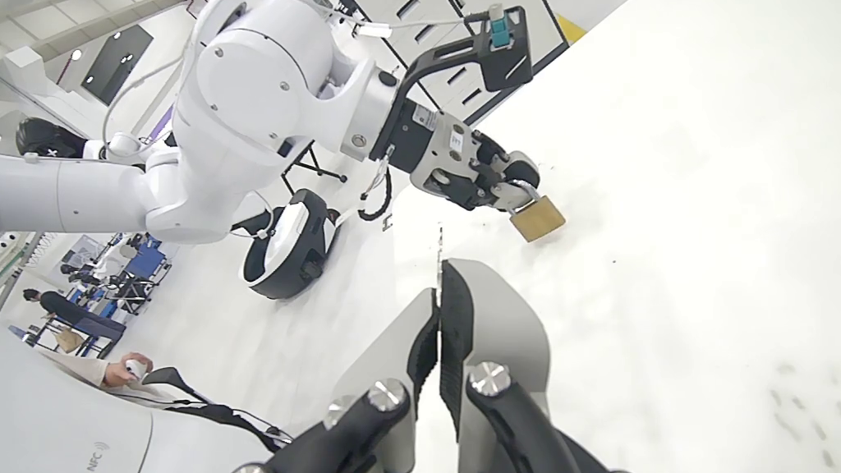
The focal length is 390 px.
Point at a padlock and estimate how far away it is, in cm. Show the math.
Pixel: (539, 218)
Edges: (512, 222), (546, 196)
Size in pixels = sqrt((546 - 512)**2 + (222 - 196)**2) = 43 px
Physical size ~ 3.9 cm
Distance from the camera = focal length * physical size / size in pixels = 390 * 3.9 / 43 = 35.4 cm
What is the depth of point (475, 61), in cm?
28.2
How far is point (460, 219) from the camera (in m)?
0.521
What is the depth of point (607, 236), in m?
0.346
